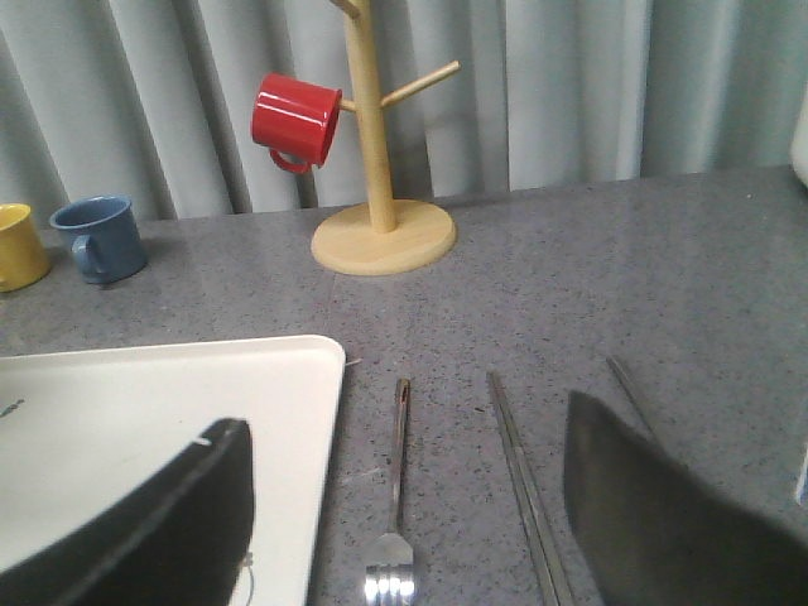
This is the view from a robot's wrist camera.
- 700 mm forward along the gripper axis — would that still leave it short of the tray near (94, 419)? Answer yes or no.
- No.
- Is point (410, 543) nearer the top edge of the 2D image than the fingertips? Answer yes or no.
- No.
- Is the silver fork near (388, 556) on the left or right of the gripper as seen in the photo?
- Left.
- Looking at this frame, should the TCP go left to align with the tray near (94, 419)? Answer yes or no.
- Yes.
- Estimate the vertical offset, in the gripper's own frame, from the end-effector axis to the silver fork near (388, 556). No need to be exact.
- 18 cm down.
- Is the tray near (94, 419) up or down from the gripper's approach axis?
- Down.
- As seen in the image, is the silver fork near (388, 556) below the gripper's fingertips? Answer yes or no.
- Yes.
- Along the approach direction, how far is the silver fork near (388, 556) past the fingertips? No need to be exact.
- 16 cm.
